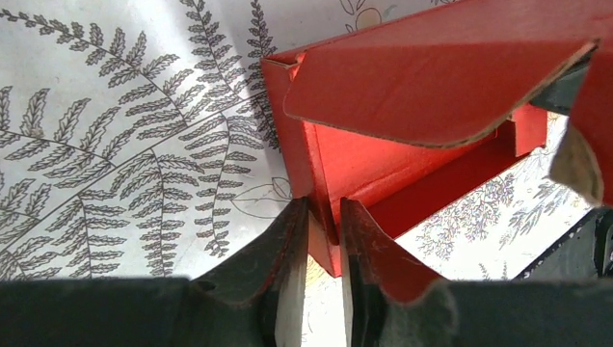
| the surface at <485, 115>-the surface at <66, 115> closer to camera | the surface at <485, 115> |
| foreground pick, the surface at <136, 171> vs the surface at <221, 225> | the surface at <136, 171> |
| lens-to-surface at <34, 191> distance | 4.8 inches |
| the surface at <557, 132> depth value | 10.1 inches |
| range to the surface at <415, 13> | 6.5 inches |
